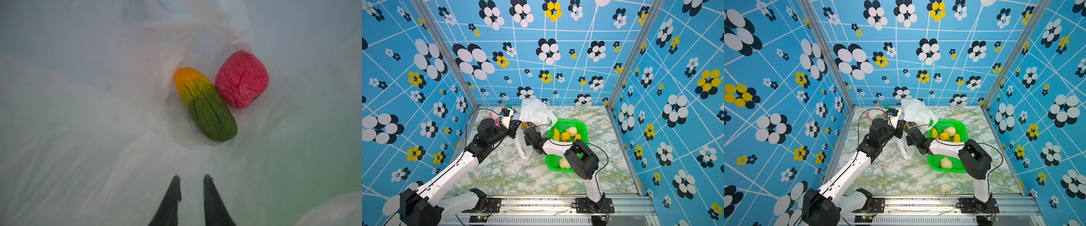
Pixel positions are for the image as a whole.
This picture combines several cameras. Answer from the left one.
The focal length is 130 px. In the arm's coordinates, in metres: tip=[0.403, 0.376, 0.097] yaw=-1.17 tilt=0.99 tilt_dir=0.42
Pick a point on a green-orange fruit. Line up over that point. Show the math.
Green-orange fruit: pixel (205, 105)
Spot straight below the gripper: (192, 183)
Gap right in the picture: about 0.021 m
Gap up in the picture: about 0.087 m
Picture right, in the arm's axes = (cos(yaw), sin(yaw)) = (cos(-1.17), sin(-1.17)) = (0.390, -0.921)
Picture up, in the arm's axes = (-sin(yaw), cos(yaw)) = (0.921, 0.390)
Move = gap right * picture right + gap up * picture up = 0.021 * (0.390, -0.921) + 0.087 * (0.921, 0.390) = (0.088, 0.015) m
New position = tip + move = (0.403, 0.376) + (0.088, 0.015) = (0.491, 0.391) m
Length of the move = sqrt(0.088^2 + 0.015^2) = 0.089 m
Lined up already (within 0.02 m)? 0.089 >= 0.02, so no
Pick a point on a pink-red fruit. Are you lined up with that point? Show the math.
Pink-red fruit: pixel (242, 78)
Spot straight below the gripper: (192, 183)
Gap right in the picture: about 0.067 m
Gap up in the picture: about 0.110 m
Picture right, in the arm's axes = (cos(yaw), sin(yaw)) = (cos(-1.17), sin(-1.17)) = (0.390, -0.921)
Picture up, in the arm's axes = (-sin(yaw), cos(yaw)) = (0.921, 0.390)
Move = gap right * picture right + gap up * picture up = 0.067 * (0.390, -0.921) + 0.110 * (0.921, 0.390) = (0.127, -0.019) m
New position = tip + move = (0.403, 0.376) + (0.127, -0.019) = (0.530, 0.357) m
Length of the move = sqrt(0.127^2 + (-0.019)^2) = 0.128 m
Lined up (within 0.02 m)? 0.128 >= 0.02, so no
